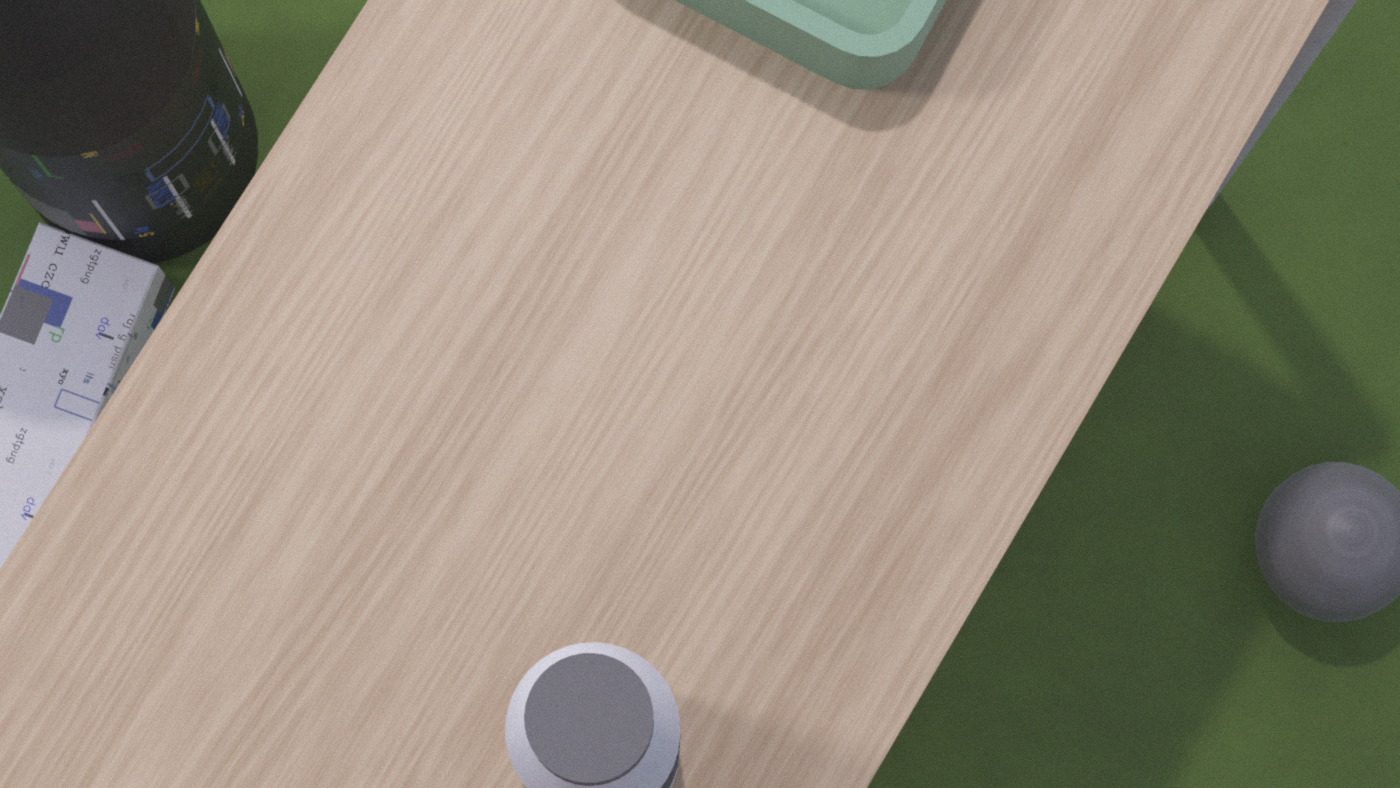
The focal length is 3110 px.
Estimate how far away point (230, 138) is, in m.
1.091
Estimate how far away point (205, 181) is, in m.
1.087
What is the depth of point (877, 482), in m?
0.851
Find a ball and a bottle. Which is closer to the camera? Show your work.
Ball: pixel (1332, 542), depth ≈ 107.3 cm
Bottle: pixel (593, 721), depth ≈ 71.8 cm
Depths: 71.8 < 107.3
Closer to the camera: bottle
